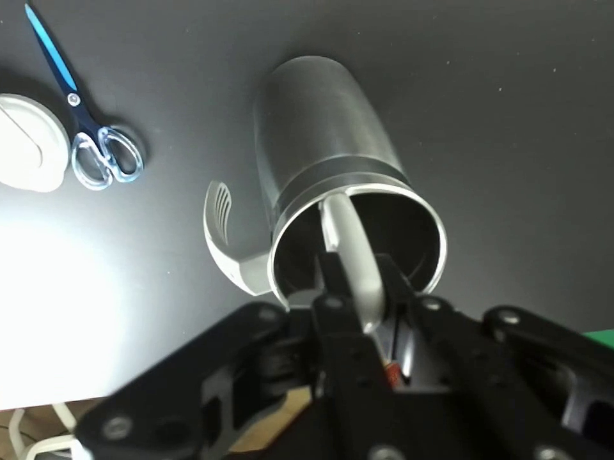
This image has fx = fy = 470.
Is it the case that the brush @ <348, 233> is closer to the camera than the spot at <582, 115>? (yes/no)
yes
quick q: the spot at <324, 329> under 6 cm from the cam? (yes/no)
no
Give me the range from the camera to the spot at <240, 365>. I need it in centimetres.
10.3
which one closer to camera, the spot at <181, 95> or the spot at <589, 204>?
spot at <181, 95>
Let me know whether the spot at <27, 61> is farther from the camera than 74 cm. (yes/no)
no
